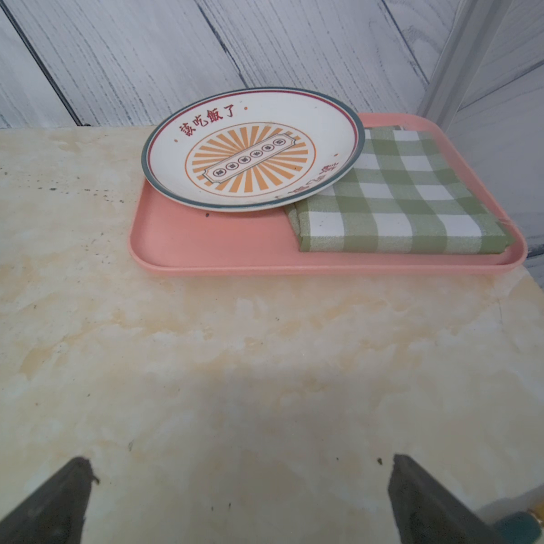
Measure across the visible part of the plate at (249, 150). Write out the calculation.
Actual size ≈ 18.8 cm
Edges: (142, 165), (364, 133)
Size in pixels = √((364 - 142)² + (165 - 133)²) = 224 px
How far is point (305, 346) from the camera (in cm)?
19.3
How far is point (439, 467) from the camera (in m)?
0.156
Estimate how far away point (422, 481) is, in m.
0.079
